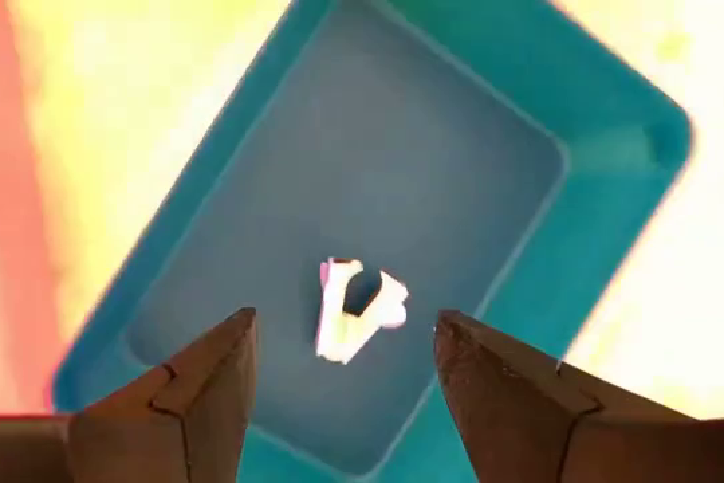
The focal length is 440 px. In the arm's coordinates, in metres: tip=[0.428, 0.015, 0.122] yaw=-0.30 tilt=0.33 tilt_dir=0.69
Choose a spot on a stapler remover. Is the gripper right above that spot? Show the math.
Stapler remover: at (342, 330)
Going straight down, the gripper lands at: (280, 265)
Gap right in the image ~ 0.031 m
Gap up in the image ~ -0.033 m
Image right, in the arm's axes = (cos(yaw), sin(yaw)) = (cos(-0.30), sin(-0.30)) = (0.955, -0.296)
Image up, in the arm's axes = (-sin(yaw), cos(yaw)) = (0.296, 0.955)
Move = gap right * image right + gap up * image up = 0.031 * (0.955, -0.296) + (-0.033) * (0.296, 0.955) = (0.020, -0.041) m
New position = tip + move = (0.428, 0.015) + (0.020, -0.041) = (0.448, -0.026) m
Distance to move = sqrt(0.020**2 + (-0.041)**2) = 0.046 m
Lined up (within 0.02 m)? 0.046 >= 0.02, so no
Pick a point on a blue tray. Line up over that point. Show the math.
Blue tray: at (621, 175)
Going straight down, the gripper lands at: (280, 265)
Gap right in the image ~ 0.174 m
Gap up in the image ~ 0.047 m
Image right, in the arm's axes = (cos(yaw), sin(yaw)) = (cos(-0.30), sin(-0.30)) = (0.955, -0.296)
Image up, in the arm's axes = (-sin(yaw), cos(yaw)) = (0.296, 0.955)
Move = gap right * image right + gap up * image up = 0.174 * (0.955, -0.296) + 0.047 * (0.296, 0.955) = (0.180, -0.007) m
New position = tip + move = (0.428, 0.015) + (0.180, -0.007) = (0.608, 0.008) m
Distance to move = sqrt(0.180**2 + (-0.007)**2) = 0.180 m
Lined up before the move (within 0.02 m)? 0.180 >= 0.02, so no
